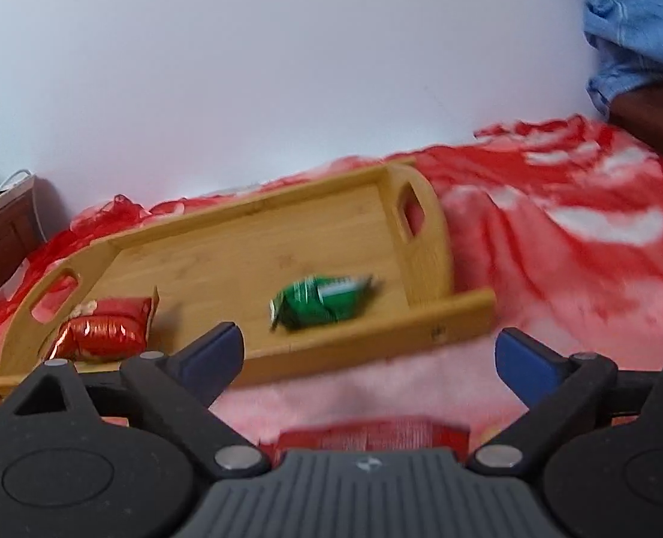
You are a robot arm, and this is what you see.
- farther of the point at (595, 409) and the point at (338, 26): point at (338, 26)
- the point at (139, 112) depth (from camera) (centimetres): 63.4
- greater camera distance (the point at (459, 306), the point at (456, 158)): point at (456, 158)
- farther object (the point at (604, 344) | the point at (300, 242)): point at (300, 242)
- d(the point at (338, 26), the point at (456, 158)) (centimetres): 25.4
